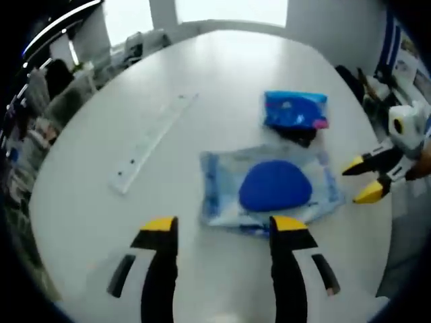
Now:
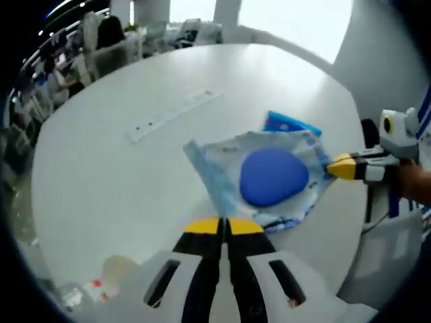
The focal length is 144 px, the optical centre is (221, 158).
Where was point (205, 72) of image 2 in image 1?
[166, 78]
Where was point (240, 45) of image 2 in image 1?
[188, 40]
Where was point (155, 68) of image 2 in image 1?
[113, 96]
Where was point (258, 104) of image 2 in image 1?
[240, 90]
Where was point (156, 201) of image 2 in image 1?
[186, 254]
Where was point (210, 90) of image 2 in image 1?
[181, 94]
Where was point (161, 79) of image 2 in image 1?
[123, 104]
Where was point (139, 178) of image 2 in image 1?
hidden
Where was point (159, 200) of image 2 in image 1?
[190, 251]
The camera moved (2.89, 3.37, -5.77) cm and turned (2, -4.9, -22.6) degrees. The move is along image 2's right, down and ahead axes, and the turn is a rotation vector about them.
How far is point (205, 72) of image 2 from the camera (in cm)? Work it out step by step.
Match in image 1: (166, 78)
Lens distortion: too large to triangulate
Depth ≈ 48.7 cm
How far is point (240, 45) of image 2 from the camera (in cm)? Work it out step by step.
Match in image 1: (188, 40)
Lens distortion: too large to triangulate
Depth ≈ 95.7 cm
